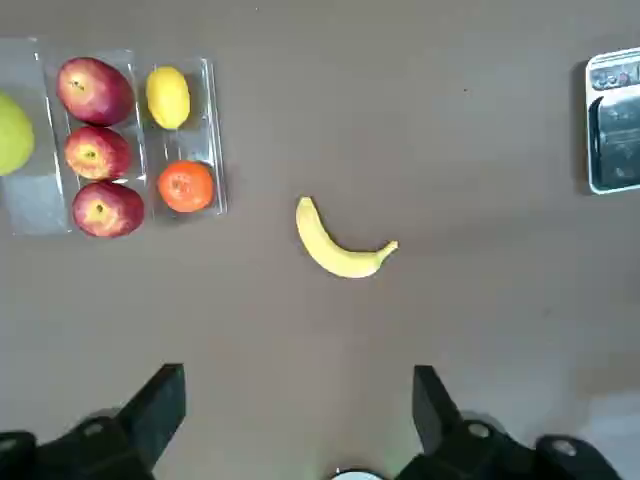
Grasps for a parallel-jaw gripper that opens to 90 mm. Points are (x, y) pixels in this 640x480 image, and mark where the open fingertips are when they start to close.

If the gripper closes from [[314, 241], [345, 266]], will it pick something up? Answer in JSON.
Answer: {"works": false, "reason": "too_narrow"}

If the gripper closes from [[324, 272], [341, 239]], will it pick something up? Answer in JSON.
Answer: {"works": true}

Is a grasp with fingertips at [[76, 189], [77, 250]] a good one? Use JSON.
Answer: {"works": false, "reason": "slips"}

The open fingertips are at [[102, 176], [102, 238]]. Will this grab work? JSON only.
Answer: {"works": true}

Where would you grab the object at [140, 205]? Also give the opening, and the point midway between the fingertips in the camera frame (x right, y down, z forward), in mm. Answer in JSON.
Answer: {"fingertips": [[99, 175], [119, 241]], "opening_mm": 90, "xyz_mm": [-285, -49, 517]}

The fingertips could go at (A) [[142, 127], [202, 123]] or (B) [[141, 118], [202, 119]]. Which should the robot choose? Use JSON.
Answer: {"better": "B", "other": "slips"}

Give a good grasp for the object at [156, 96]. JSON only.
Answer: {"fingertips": [[144, 101], [196, 97]]}

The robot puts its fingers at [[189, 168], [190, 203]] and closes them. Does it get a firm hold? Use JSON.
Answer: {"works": false, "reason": "too_narrow"}

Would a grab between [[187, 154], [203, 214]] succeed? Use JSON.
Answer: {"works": true}

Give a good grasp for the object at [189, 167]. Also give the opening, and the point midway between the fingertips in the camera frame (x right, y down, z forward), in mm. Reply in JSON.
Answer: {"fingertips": [[181, 155], [194, 216]], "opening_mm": 90, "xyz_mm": [-198, -88, 574]}

